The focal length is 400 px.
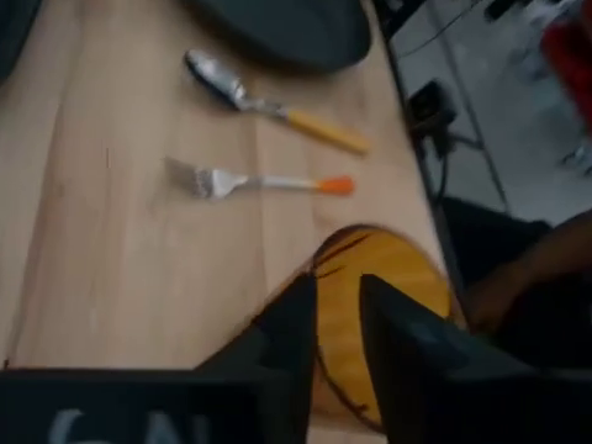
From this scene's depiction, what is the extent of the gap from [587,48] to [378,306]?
3996 mm

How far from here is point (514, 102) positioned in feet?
10.297

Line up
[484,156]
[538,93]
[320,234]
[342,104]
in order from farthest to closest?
[538,93], [484,156], [342,104], [320,234]

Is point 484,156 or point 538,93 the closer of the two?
point 484,156

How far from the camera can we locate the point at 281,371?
0.056m

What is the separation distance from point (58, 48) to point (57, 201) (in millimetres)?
115

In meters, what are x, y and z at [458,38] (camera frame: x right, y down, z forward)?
(1.257, -1.418, 3.053)

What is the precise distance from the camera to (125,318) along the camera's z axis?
0.211 meters

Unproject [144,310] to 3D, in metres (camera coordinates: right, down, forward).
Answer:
(-0.082, 0.048, 0.217)

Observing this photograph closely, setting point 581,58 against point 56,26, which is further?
point 581,58

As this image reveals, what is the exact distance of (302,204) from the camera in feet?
1.031

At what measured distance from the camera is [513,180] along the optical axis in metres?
2.515

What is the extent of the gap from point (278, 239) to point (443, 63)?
2.851 meters

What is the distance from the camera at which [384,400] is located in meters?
0.083

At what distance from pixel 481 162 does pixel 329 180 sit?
2363mm

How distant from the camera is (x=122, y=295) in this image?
0.216 m

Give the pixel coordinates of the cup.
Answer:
(400, 264)

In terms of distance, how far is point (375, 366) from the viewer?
0.288ft
